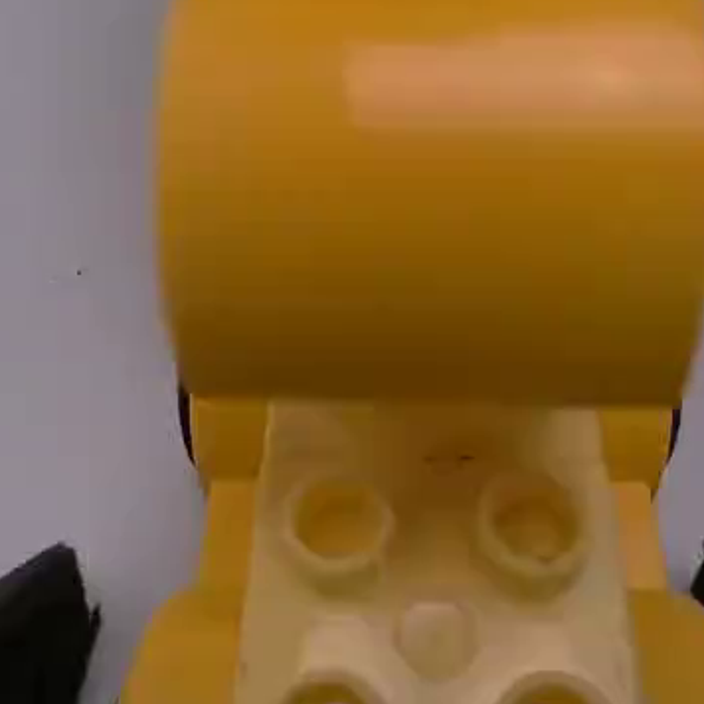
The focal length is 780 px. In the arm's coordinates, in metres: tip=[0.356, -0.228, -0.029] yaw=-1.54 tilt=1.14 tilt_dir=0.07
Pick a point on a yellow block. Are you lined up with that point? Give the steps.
Yellow block: at (436, 238)
Spot straight below the gripper: (394, 586)
Offset right in the picture ≈ 0.007 m
Offset up in the picture ≈ 0.000 m
Picture right, in the arm's axes = (cos(yaw), sin(yaw)) = (cos(-1.54), sin(-1.54)) = (0.031, -1.000)
Picture up, in the arm's axes = (-sin(yaw), cos(yaw)) = (1.000, 0.031)
Move = offset right · picture right + offset up · picture up = 0.007 · (0.031, -1.000) + 0.000 · (1.000, 0.031) = (0.000, -0.007) m
Goal = tip + move = (0.356, -0.228) + (0.000, -0.007) = (0.356, -0.235) m
Length of the move = √(0.000² + (-0.007)²) = 0.007 m
Lined up (within 0.02 m)? 0.007 < 0.02, so yes
